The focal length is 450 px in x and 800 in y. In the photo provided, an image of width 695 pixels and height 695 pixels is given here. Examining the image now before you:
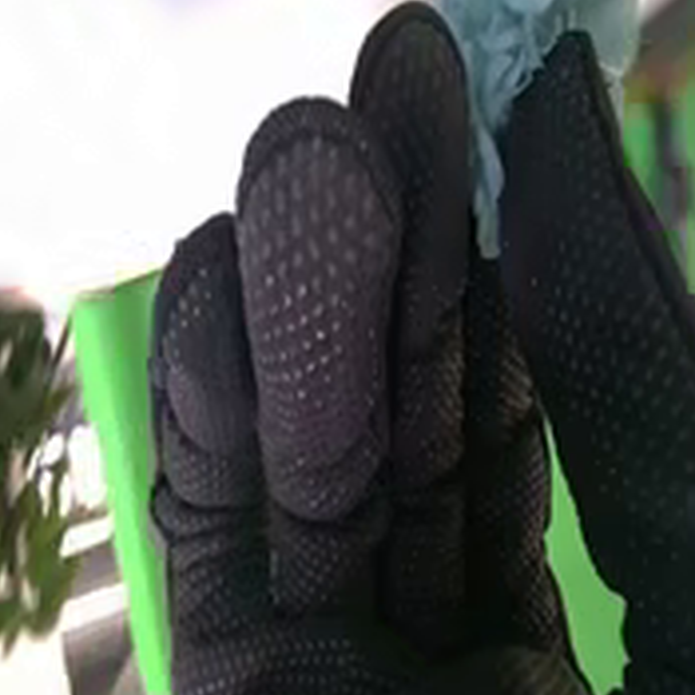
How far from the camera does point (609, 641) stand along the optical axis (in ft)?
3.89

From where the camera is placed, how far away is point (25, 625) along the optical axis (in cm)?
249.9

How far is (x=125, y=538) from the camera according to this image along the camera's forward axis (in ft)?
4.00

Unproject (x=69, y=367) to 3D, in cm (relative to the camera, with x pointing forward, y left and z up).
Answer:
(262.0, 156.8, -6.4)

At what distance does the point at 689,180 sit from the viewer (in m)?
0.40

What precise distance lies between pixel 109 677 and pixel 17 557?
1.21m

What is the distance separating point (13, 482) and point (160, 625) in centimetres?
179.5

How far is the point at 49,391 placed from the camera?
2.39 m

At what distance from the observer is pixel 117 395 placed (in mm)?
1179

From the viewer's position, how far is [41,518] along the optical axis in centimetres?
253.2

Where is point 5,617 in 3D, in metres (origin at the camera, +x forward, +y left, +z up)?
(2.425, 1.777, -0.795)

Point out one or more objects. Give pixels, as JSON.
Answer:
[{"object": "pale blue petals", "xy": [530, 13]}]

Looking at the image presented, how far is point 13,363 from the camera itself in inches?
91.68
